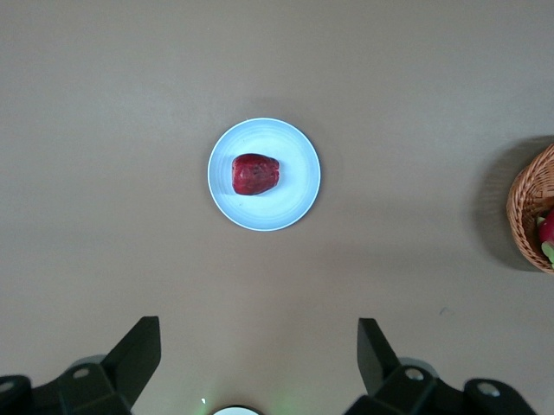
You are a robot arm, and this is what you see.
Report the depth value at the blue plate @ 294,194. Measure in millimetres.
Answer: Maybe 612 mm.
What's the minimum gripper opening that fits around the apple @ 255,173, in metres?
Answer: About 0.078 m, judging by the image.
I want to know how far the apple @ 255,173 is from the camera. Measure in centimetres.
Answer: The camera is 54.9 cm from the apple @ 255,173.
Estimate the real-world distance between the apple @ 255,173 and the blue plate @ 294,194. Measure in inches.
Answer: I get 3.8 in.
